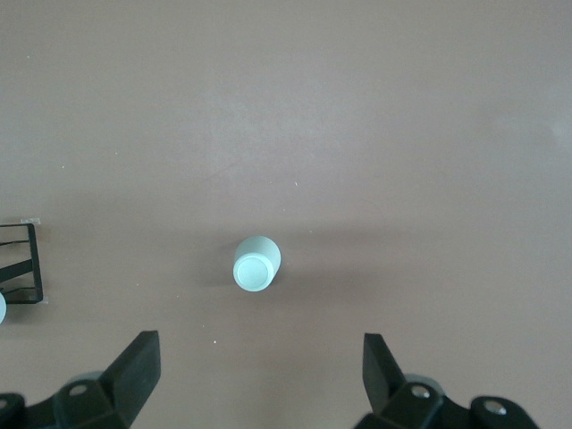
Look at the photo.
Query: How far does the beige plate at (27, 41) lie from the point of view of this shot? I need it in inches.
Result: beige plate not found
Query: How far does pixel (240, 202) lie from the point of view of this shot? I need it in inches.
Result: 21.8 inches
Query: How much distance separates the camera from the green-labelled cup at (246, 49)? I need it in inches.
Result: not in view
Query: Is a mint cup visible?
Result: yes
